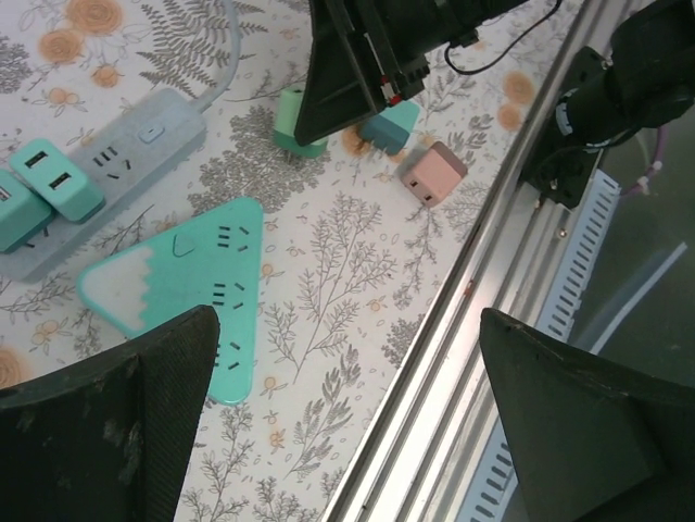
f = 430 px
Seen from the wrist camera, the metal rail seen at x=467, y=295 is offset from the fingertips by 11.2 cm right.
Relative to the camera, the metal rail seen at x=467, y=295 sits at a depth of 39.4 cm.
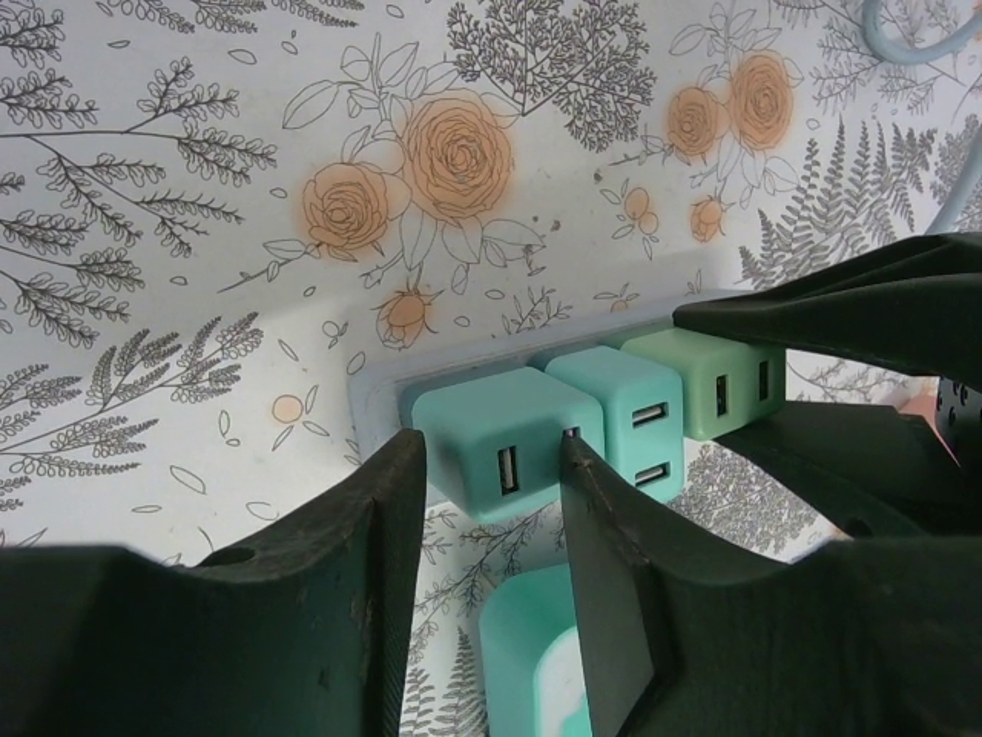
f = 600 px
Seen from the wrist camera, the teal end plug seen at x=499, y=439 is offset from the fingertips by 0.2 cm right.
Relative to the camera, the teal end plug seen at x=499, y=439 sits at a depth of 14.1 cm.
